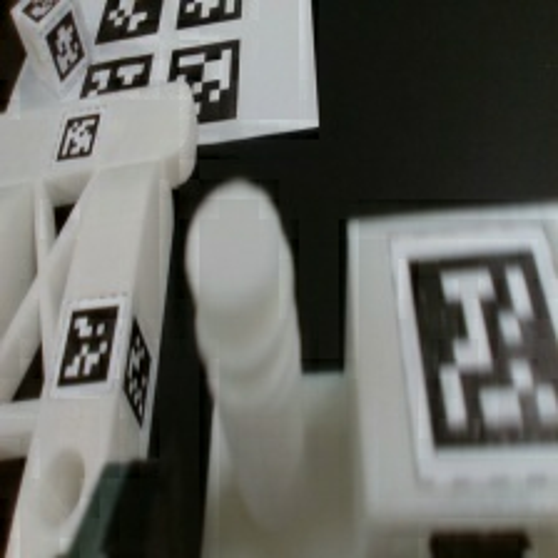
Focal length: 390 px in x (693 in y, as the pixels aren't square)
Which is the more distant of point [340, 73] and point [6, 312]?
point [340, 73]
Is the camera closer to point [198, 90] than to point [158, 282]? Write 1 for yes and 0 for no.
0
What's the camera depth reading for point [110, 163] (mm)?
205 millimetres
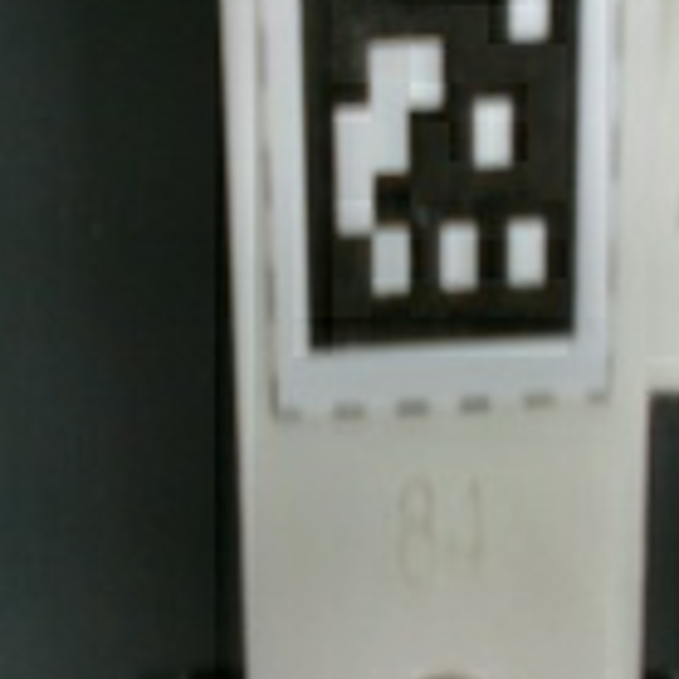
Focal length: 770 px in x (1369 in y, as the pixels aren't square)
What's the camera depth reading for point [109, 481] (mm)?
90 millimetres
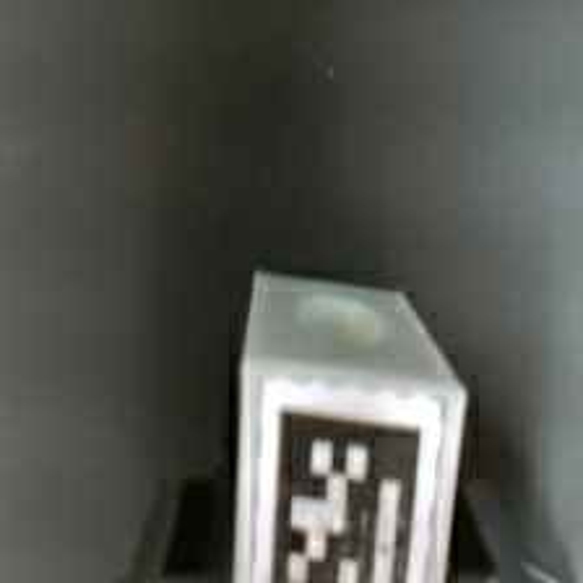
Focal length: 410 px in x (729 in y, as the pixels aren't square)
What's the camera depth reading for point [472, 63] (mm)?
93 millimetres
